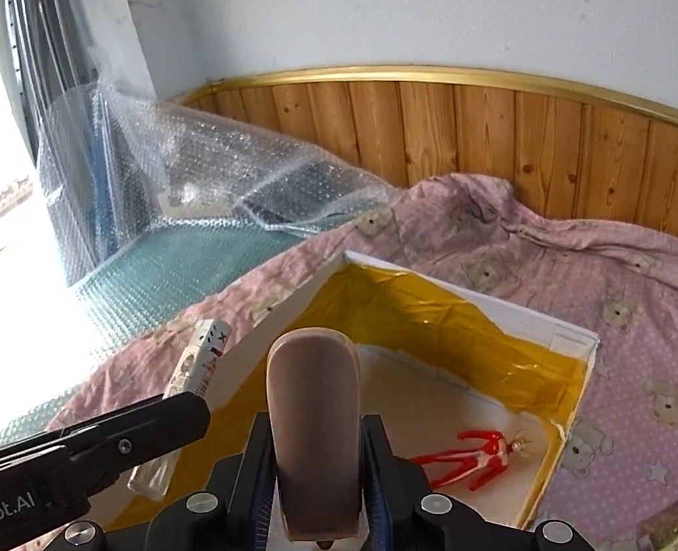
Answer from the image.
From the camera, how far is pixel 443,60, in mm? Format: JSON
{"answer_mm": 507}

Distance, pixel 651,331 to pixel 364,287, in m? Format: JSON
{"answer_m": 0.335}

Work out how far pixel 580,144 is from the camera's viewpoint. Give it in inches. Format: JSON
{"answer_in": 17.4}

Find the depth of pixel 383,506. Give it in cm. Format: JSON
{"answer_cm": 7.7}

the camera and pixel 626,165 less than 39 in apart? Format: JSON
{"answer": true}

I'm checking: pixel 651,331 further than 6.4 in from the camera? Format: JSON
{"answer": true}

